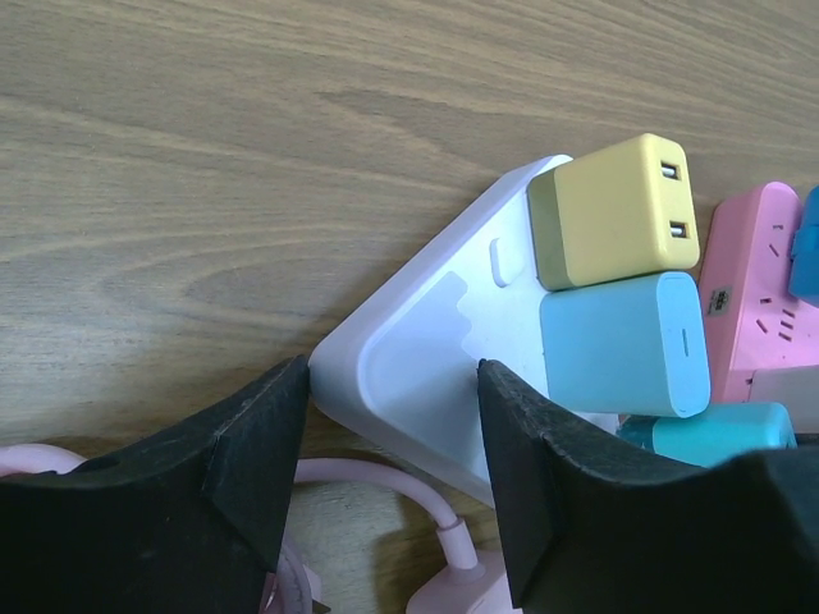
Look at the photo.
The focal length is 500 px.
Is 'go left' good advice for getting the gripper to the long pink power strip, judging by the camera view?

No.

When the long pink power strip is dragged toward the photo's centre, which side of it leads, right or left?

Left.

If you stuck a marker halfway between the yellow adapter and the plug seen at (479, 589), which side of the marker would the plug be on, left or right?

Left.

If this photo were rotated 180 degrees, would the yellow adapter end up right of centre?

No.

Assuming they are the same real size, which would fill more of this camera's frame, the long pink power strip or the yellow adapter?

The yellow adapter.

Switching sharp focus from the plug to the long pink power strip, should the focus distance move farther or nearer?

Farther.

